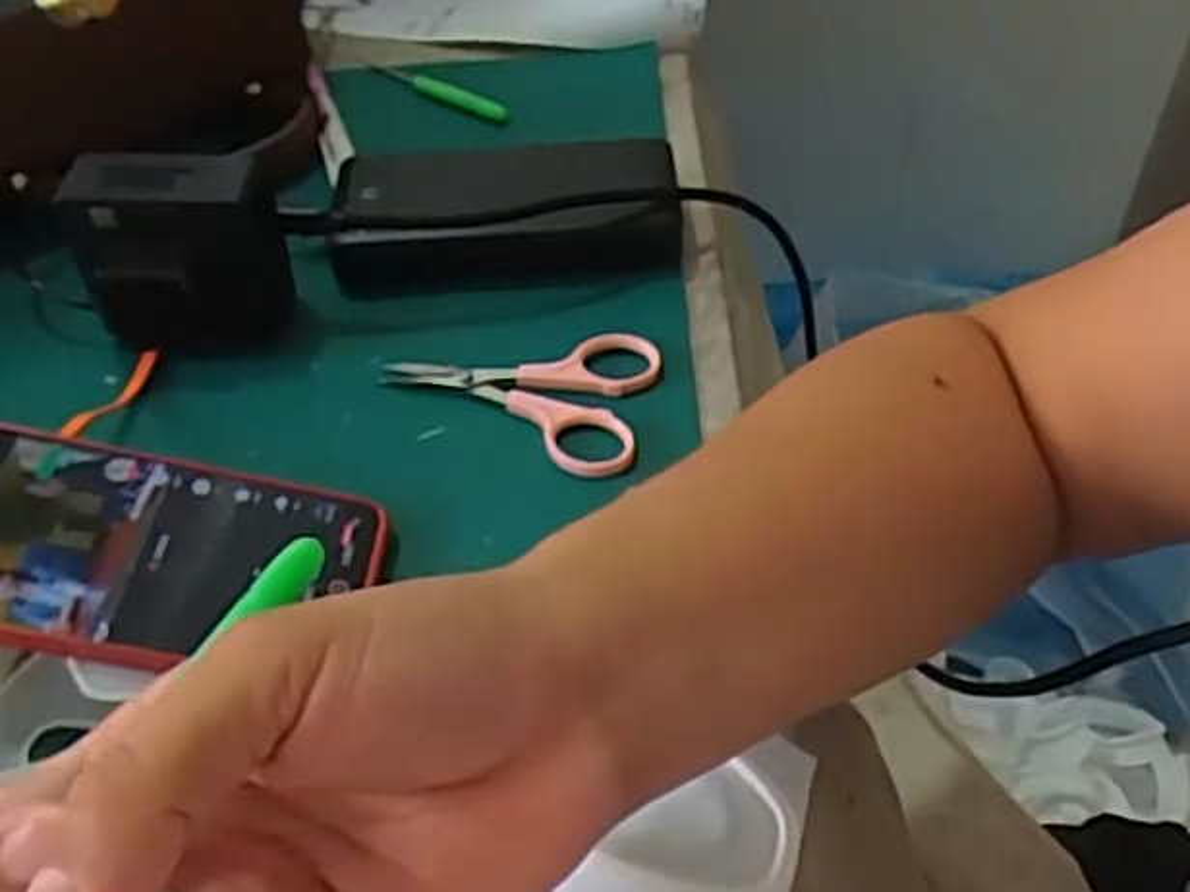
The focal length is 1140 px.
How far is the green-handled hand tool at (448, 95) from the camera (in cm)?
59.8
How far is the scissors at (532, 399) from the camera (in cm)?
45.2
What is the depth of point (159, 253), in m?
0.437
